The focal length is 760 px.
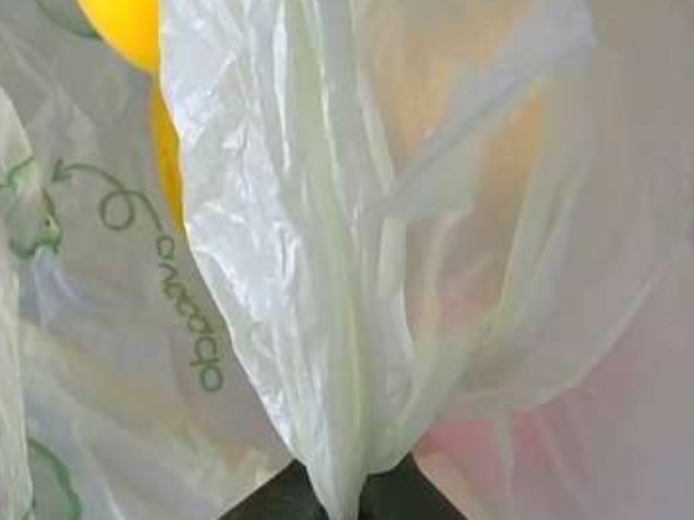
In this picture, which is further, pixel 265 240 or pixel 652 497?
pixel 652 497

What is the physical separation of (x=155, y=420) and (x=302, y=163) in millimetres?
166

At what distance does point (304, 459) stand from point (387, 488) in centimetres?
1.3

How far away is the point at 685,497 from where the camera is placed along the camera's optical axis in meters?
0.233

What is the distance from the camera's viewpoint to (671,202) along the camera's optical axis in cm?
19.5

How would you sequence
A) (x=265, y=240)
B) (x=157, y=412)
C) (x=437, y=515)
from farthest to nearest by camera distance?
(x=157, y=412)
(x=265, y=240)
(x=437, y=515)

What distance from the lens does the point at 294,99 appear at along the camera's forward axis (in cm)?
10.7

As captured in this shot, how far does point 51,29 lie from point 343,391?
0.209 metres

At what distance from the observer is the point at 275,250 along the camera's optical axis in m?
0.108

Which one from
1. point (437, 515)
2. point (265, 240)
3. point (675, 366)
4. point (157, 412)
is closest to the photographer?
point (437, 515)

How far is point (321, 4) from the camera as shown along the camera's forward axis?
105 mm

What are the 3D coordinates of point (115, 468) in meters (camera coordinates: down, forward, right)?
(0.066, 0.238, -0.073)

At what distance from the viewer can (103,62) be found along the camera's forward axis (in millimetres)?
269

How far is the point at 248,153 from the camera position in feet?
0.370

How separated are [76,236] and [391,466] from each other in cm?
18.1

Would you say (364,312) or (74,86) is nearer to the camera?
(364,312)

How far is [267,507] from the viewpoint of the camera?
0.300 feet

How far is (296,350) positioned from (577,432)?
5.97 inches

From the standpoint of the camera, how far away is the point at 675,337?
0.224 metres

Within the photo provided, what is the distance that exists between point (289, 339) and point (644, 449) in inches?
6.64

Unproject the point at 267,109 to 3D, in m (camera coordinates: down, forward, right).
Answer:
(-0.021, 0.110, -0.011)

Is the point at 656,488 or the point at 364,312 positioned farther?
the point at 656,488

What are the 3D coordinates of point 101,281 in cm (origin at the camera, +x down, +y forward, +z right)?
(0.7, 25.7, -8.1)
